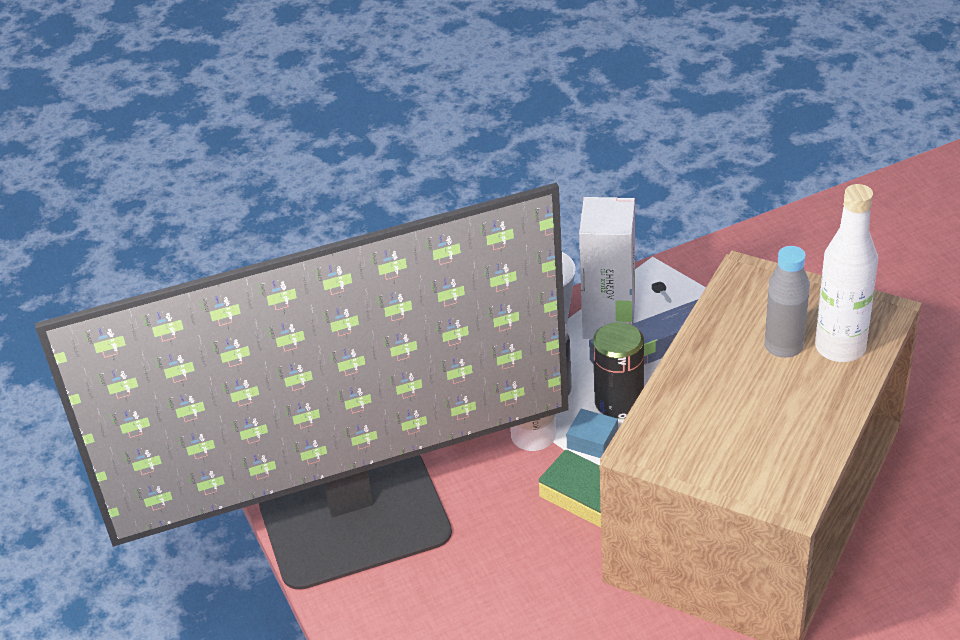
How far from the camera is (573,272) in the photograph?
220.9cm

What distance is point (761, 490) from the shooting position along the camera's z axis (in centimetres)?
175.1

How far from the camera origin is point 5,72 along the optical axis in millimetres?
4001

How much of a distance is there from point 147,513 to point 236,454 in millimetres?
130

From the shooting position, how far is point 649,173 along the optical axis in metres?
3.530

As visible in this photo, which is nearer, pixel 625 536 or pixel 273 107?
pixel 625 536

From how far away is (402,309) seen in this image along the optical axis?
182.6cm

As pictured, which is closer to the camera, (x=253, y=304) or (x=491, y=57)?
(x=253, y=304)

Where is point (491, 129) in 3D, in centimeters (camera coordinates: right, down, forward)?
(2.7, -43.9, 368.8)

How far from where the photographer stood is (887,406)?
2.066m

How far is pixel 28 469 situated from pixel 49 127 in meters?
1.112

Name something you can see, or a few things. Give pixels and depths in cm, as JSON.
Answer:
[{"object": "bottle", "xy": [787, 304], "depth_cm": 184.0}, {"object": "monitor", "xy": [320, 383], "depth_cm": 185.8}]

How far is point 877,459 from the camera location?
2030 millimetres

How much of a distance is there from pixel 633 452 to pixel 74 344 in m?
0.626

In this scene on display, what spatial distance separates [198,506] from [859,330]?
80.9cm

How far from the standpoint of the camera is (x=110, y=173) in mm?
3663

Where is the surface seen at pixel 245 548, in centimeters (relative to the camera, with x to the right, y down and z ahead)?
(-41.5, 40.4, 282.8)

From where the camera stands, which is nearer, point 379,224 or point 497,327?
point 497,327
